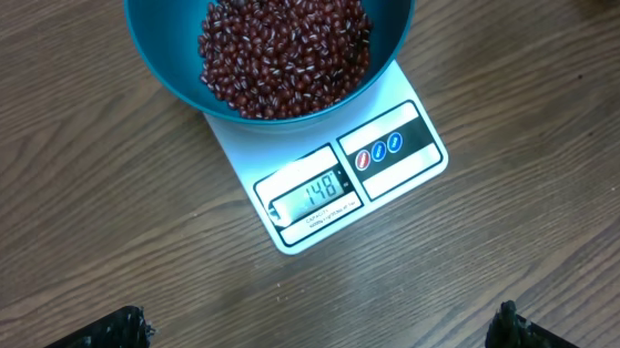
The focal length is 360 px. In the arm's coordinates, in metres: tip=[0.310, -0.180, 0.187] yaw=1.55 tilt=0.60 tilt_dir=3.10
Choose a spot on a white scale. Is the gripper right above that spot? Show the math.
White scale: at (319, 175)
Where the gripper would land: (318, 276)
Error right in the image ≈ 0.000 m
Error up in the image ≈ 0.077 m
Image right, in the arm's axes = (cos(yaw), sin(yaw)) = (cos(1.55), sin(1.55)) = (0.021, 1.000)
Image up, in the arm's axes = (-sin(yaw), cos(yaw)) = (-1.000, 0.021)
Move = error right × image right + error up × image up = 0.000 × (0.021, 1.000) + 0.077 × (-1.000, 0.021) = (-0.077, 0.002) m
Target = tip + move = (0.310, -0.180) + (-0.077, 0.002) = (0.233, -0.178) m
Distance to move = √((-0.077)² + 0.002²) = 0.077 m
Lined up (within 0.02 m)? 0.077 ≥ 0.02, so no
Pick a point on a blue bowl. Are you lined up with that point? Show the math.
Blue bowl: at (164, 21)
Where the gripper would land: (318, 276)
Error right in the image ≈ -0.100 m
Error up in the image ≈ 0.165 m
Image right, in the arm's axes = (cos(yaw), sin(yaw)) = (cos(1.55), sin(1.55)) = (0.021, 1.000)
Image up, in the arm's axes = (-sin(yaw), cos(yaw)) = (-1.000, 0.021)
Move = error right × image right + error up × image up = -0.100 × (0.021, 1.000) + 0.165 × (-1.000, 0.021) = (-0.167, -0.097) m
Target = tip + move = (0.310, -0.180) + (-0.167, -0.097) = (0.143, -0.277) m
Distance to move = √((-0.167)² + (-0.097)²) = 0.193 m
Lined up (within 0.02 m)? 0.193 ≥ 0.02, so no
